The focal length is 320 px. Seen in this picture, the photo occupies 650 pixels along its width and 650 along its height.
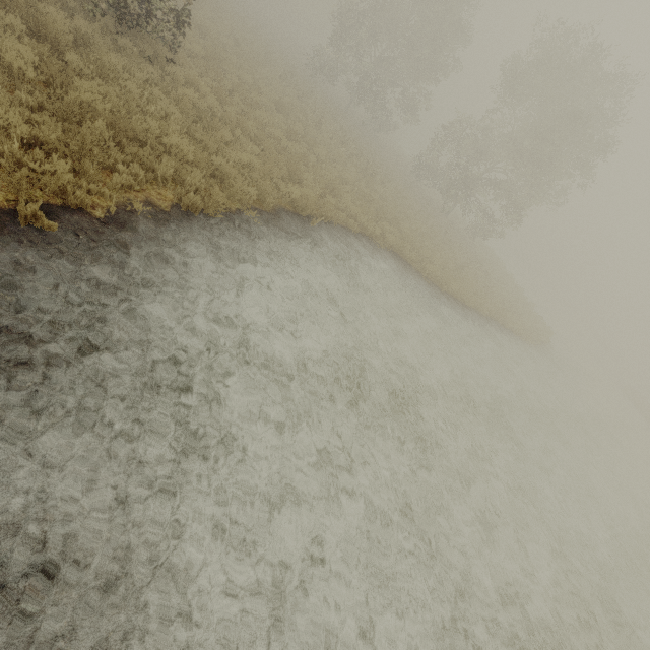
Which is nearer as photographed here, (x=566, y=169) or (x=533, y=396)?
(x=533, y=396)

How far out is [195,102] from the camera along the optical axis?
32.4ft

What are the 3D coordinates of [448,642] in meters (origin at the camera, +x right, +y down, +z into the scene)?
(1.84, 4.73, 4.85)

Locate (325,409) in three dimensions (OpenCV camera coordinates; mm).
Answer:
(10, 1616, 6191)

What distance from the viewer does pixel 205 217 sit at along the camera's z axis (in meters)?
7.33

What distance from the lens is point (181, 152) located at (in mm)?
7363

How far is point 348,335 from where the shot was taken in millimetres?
8312

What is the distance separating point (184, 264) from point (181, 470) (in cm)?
368

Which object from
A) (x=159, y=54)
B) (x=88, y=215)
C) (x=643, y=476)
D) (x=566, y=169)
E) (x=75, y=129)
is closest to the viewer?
(x=88, y=215)

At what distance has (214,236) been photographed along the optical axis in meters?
7.16

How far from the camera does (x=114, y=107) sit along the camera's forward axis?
680cm

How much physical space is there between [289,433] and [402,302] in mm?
7839

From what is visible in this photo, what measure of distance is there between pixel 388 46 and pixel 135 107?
29.9 meters

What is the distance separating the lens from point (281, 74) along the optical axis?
72.5ft

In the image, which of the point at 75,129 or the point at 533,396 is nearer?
the point at 75,129

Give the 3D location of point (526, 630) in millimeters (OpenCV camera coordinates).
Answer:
(3707, 5612, 5977)

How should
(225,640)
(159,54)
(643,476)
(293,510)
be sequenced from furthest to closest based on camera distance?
(643,476)
(159,54)
(293,510)
(225,640)

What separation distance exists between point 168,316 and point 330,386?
10.9 ft

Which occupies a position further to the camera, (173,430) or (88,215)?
(88,215)

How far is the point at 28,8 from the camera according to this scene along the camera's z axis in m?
7.54

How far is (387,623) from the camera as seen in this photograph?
4453mm

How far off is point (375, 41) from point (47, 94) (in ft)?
94.5

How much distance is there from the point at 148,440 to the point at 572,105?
108 feet
